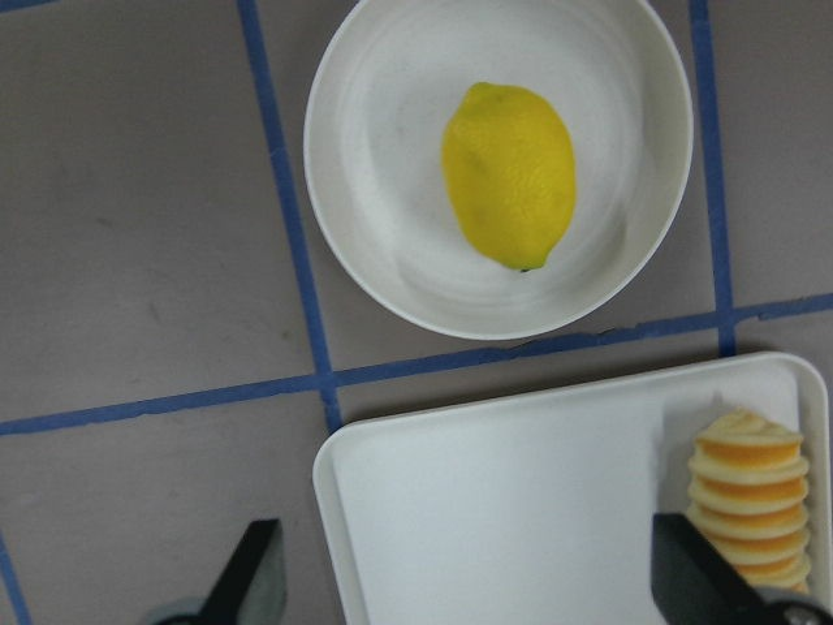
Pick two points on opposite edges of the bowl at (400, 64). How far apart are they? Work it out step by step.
Actual size ≈ 19.6 cm
Opposite edges: (305, 169), (687, 169)
Apparent size = 687 − 305 = 382 px
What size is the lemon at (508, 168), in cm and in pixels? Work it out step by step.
Actual size ≈ 8.5 cm
Opposite edges: (508, 86), (508, 266)
Apparent size = 266 − 86 = 180 px
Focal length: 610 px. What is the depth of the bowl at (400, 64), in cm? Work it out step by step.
Depth = focal length × actual size ÷ apparent size = 610 × 19.6 ÷ 382 = 31.3 cm
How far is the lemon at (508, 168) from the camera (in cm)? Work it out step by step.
Depth = focal length × actual size ÷ apparent size = 610 × 8.5 ÷ 180 = 28.8 cm
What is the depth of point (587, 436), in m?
0.367
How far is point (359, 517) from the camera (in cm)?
38.4
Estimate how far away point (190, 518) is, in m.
0.390
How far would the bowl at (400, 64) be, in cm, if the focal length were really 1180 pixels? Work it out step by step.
Depth = focal length × actual size ÷ apparent size = 1180 × 19.6 ÷ 382 = 60.5 cm
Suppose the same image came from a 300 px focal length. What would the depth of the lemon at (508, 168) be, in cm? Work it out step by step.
Depth = focal length × actual size ÷ apparent size = 300 × 8.5 ÷ 180 = 14.2 cm
